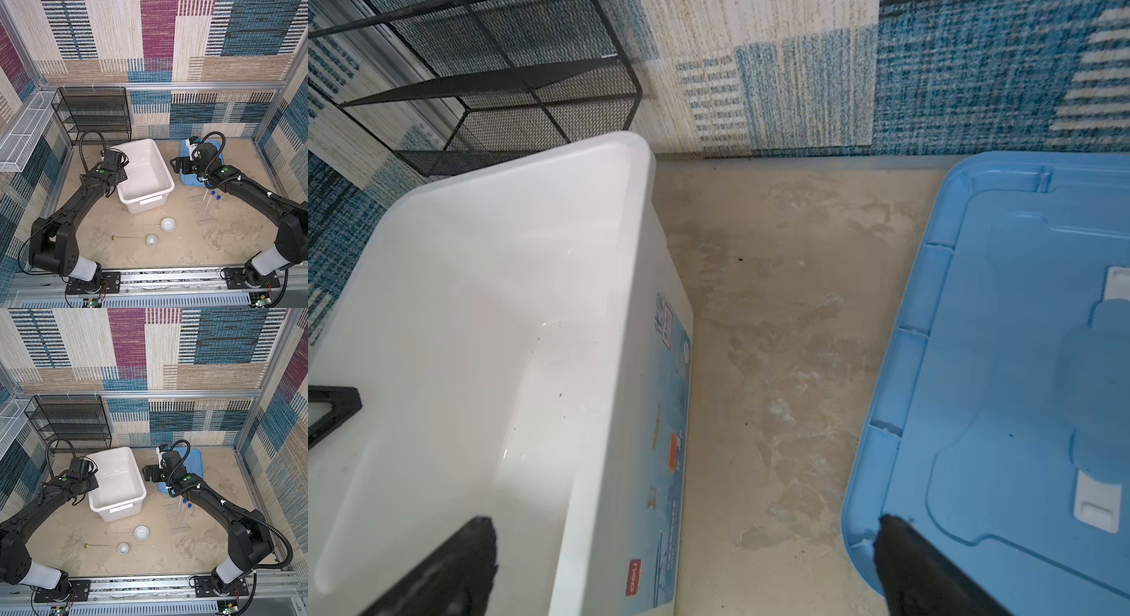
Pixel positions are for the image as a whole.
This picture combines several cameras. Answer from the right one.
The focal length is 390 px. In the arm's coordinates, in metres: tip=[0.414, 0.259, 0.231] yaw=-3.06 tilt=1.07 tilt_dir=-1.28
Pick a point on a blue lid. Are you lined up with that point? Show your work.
Blue lid: at (1026, 340)
Spot straight below the gripper: (794, 568)
Offset right in the picture: about 0.178 m
Offset up in the picture: about 0.122 m
Picture right, in the arm's axes = (cos(yaw), sin(yaw)) = (cos(-3.06), sin(-3.06)) = (-0.997, -0.082)
Picture up, in the arm's axes = (-sin(yaw), cos(yaw)) = (0.082, -0.997)
Move = offset right * picture right + offset up * picture up = 0.178 * (-0.997, -0.082) + 0.122 * (0.082, -0.997) = (-0.167, -0.136) m
Goal = tip + move = (0.414, 0.259) + (-0.167, -0.136) = (0.247, 0.123) m
Distance to move = sqrt((-0.167)^2 + (-0.136)^2) = 0.215 m
Lined up (within 0.02 m)? 0.215 >= 0.02, so no
